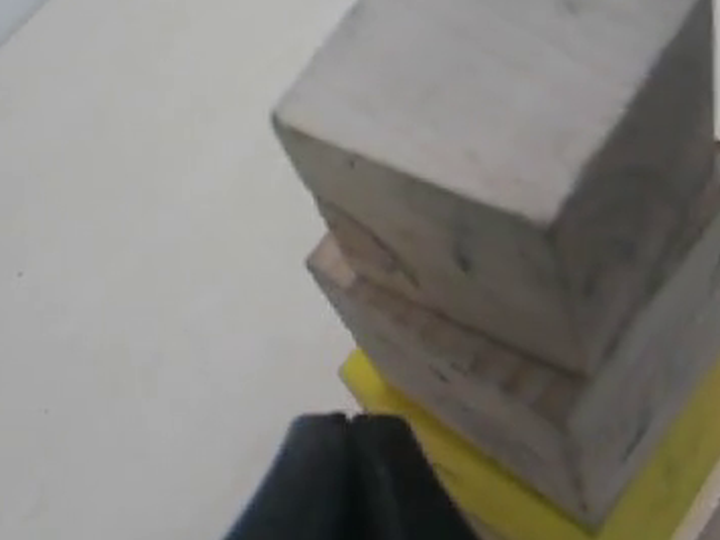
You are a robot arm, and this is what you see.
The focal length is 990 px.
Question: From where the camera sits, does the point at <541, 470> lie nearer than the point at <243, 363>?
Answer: Yep

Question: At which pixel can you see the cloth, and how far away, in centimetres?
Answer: The camera can't see the cloth from here.

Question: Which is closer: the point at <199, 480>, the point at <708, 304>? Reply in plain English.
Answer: the point at <708, 304>

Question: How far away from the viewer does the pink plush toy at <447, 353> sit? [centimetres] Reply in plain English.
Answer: I don't see the pink plush toy anywhere in the frame.

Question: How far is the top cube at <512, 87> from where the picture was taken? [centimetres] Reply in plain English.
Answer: Maybe 11.1cm.

